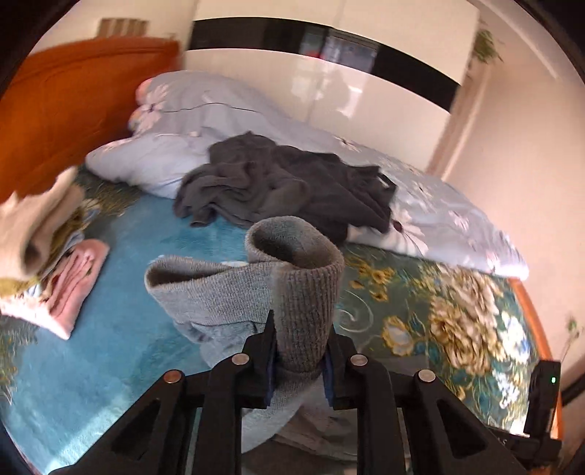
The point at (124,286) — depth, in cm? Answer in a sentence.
It's roughly 31.5 centimetres from the lens.
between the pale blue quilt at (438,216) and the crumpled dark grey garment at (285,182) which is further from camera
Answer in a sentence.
The pale blue quilt is the farther one.
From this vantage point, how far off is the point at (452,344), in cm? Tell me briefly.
About 35.8 centimetres from the camera.
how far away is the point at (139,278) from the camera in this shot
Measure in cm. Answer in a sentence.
The depth is 33.7 centimetres.
